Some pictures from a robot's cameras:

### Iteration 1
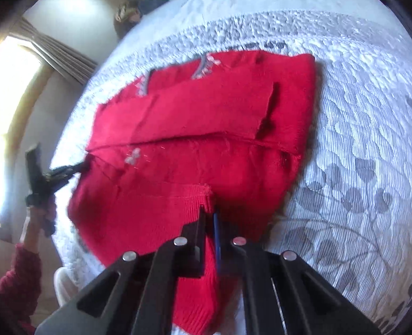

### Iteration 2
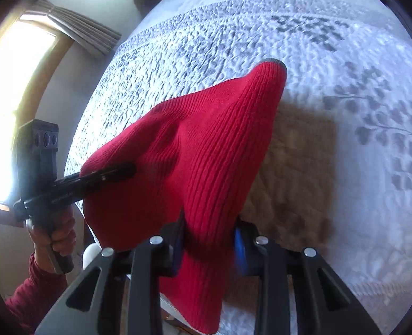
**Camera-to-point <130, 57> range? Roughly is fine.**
About 46 centimetres

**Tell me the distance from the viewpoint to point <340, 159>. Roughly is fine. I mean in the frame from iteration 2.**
About 14 centimetres

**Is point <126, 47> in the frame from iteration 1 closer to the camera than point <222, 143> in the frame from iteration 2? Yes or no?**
No

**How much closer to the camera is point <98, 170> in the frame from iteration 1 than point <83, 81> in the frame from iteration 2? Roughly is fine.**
56 centimetres

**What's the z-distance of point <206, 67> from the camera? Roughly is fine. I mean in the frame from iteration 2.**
About 27 centimetres

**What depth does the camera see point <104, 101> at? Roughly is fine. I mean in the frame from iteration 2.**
About 45 centimetres

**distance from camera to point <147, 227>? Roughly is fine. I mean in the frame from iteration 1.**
About 18 centimetres

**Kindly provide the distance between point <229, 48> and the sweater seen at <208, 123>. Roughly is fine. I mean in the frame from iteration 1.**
About 18 centimetres

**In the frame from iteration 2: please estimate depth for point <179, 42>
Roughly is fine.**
About 34 centimetres

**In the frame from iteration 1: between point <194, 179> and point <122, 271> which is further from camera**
Point <194, 179>

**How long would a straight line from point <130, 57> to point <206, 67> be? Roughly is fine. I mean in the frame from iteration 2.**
About 41 centimetres

